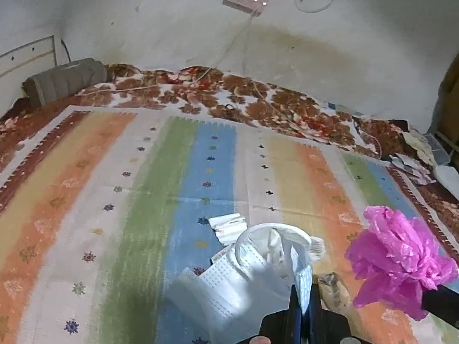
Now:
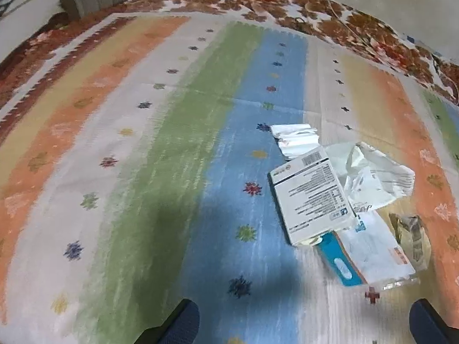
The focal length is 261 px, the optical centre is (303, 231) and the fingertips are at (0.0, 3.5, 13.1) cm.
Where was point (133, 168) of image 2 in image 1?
[108, 262]
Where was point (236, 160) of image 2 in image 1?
[185, 251]
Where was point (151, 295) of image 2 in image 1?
out of view
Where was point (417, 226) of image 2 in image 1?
[334, 280]
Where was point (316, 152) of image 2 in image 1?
[242, 239]
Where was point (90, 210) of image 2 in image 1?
[80, 296]
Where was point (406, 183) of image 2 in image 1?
[318, 249]
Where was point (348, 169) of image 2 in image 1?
[269, 248]
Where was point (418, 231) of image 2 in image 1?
[336, 284]
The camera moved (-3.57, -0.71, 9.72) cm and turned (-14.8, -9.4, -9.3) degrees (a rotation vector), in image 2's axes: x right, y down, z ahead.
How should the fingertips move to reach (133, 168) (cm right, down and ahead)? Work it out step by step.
Match in image 1: (108, 262)
Lens distortion: too large to triangulate
Depth: about 25.7 cm
Right of the camera: about -20.5 cm
Down from the camera: about -7.6 cm
Offset = (right, down, depth) - fingertips = (-20.5, -7.6, 25.7) - (0.0, 3.5, 13.1) = (-20.5, -11.1, 12.6) cm
If I closed now, would that point be between the fingertips? no
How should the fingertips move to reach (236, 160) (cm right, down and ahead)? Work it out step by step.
Match in image 1: (185, 251)
Lens distortion: small
Without the rotation = (185, 251) rotated by (14.8, 9.4, 9.3) degrees = (235, 169)
Parallax in y = 169 - 160 = 9 px, too small to triangulate
Depth: about 31.5 cm
Right of the camera: about -8.5 cm
Down from the camera: about -9.0 cm
Offset = (right, down, depth) - fingertips = (-8.5, -9.0, 31.5) - (0.0, 3.5, 13.1) = (-8.5, -12.5, 18.4) cm
If I closed now, would that point be between the fingertips? no
